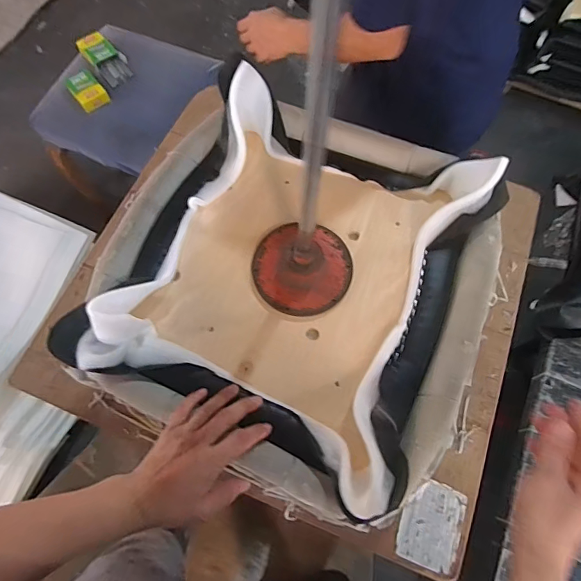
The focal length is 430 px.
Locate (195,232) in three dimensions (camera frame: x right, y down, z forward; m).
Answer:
(-0.143, -0.089, 0.654)

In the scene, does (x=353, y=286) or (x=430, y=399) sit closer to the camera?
(x=430, y=399)

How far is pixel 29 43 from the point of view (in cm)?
222.2

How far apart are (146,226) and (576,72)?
214.2cm

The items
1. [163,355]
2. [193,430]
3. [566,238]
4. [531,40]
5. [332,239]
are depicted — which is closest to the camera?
[193,430]

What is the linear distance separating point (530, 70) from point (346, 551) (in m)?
2.099

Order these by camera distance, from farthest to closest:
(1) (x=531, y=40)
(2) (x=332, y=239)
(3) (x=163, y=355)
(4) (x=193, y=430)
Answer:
(1) (x=531, y=40)
(2) (x=332, y=239)
(3) (x=163, y=355)
(4) (x=193, y=430)

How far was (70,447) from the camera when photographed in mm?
1520

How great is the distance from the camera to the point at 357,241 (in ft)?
2.177

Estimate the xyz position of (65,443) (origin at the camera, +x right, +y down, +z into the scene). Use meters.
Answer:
(-0.732, 0.496, 1.440)

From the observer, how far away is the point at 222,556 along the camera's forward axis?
1.211m

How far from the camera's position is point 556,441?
44.2 cm

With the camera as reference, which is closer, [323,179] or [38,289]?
[323,179]

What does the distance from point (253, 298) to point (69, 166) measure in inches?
45.75

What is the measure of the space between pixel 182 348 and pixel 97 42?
1.128 metres

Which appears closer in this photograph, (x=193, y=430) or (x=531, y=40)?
(x=193, y=430)

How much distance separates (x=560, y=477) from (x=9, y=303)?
1163 mm

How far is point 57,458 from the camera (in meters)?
1.461

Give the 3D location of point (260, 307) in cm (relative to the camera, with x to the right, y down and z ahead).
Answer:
(-4.2, 2.4, 62.0)

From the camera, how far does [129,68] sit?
124.1 cm

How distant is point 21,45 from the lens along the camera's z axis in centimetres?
221.6

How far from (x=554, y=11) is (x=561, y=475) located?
6.749 feet

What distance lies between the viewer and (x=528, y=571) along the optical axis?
15.84 inches
